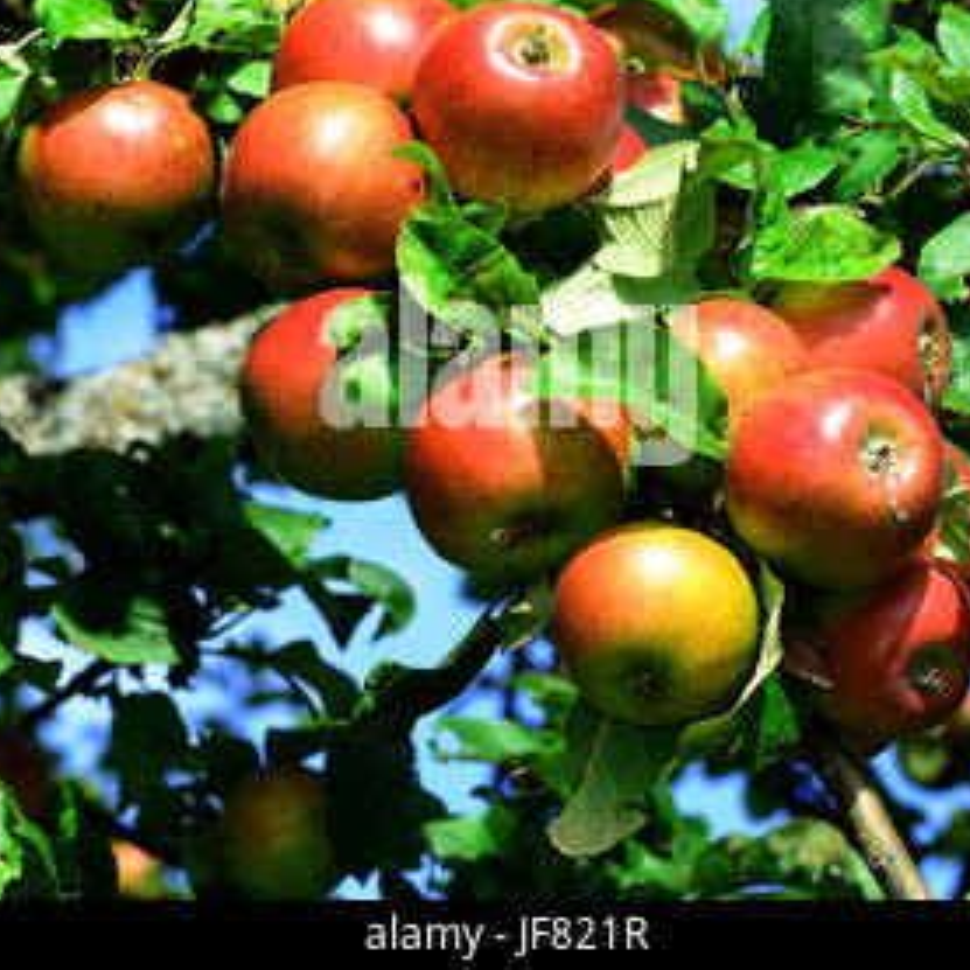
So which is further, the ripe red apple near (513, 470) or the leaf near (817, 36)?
The leaf.
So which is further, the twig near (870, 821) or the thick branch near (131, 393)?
The thick branch.
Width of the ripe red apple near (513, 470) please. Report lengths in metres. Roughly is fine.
0.07 m.
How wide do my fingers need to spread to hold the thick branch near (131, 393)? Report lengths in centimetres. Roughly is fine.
4 cm.
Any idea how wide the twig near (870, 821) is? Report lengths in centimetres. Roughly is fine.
1 cm.
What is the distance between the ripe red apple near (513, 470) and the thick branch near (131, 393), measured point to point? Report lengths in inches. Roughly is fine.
27 in.
